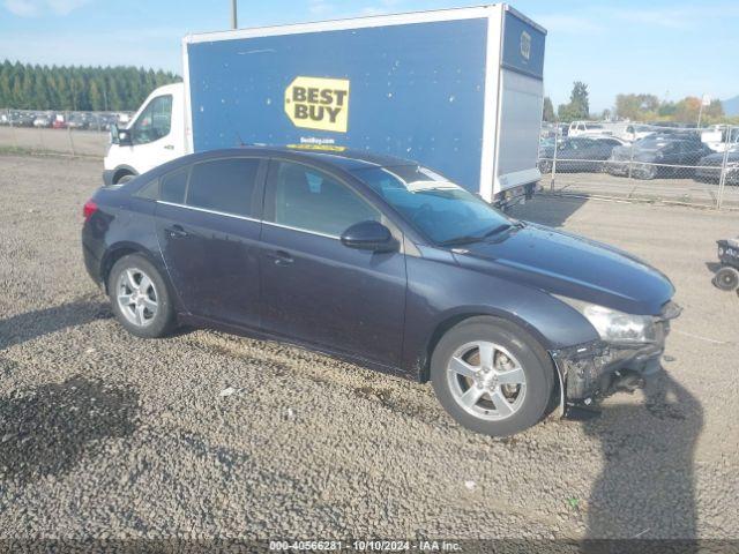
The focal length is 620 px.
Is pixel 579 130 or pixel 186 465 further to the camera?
pixel 579 130

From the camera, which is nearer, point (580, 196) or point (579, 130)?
point (580, 196)

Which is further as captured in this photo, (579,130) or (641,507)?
(579,130)

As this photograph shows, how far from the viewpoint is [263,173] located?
444cm

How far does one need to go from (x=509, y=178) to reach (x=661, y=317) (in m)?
5.13

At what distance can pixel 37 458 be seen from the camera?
323 cm

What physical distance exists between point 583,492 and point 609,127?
3938 centimetres

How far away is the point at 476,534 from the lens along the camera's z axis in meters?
2.74

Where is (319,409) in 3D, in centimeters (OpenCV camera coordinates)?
(-31, 83, 387)

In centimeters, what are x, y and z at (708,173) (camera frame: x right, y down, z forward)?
(985, -301, 1795)

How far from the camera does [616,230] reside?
10.8m

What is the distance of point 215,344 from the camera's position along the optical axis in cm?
490

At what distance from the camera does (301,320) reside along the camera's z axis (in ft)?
13.7

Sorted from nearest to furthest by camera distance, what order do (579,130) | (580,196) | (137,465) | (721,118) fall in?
(137,465), (580,196), (579,130), (721,118)

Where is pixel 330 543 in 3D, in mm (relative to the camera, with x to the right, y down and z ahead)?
(-167, 1148, 2664)

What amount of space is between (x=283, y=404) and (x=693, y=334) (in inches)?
148

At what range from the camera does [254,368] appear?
4.43 meters

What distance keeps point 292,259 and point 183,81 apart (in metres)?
7.53

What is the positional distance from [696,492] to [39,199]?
13.0 meters

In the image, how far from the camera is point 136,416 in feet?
12.2

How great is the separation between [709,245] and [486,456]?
7.82 metres

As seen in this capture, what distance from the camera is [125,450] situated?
10.9 ft

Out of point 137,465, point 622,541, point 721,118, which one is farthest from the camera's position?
point 721,118
